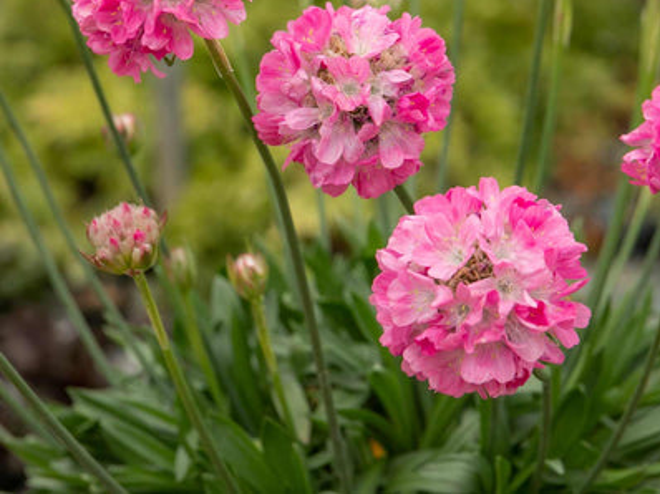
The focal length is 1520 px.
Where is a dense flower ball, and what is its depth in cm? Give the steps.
Location: (480, 289)
Edges: (405, 370), (554, 206)
Apparent size = sqrt((554 - 405)^2 + (370 - 206)^2) = 222 px
Physical size ≈ 3.8 cm
Distance = focal length * physical size / apparent size = 1520 * 3.8 / 222 = 26.0 cm
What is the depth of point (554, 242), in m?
0.257
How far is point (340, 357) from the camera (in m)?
0.361
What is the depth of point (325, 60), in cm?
26.2
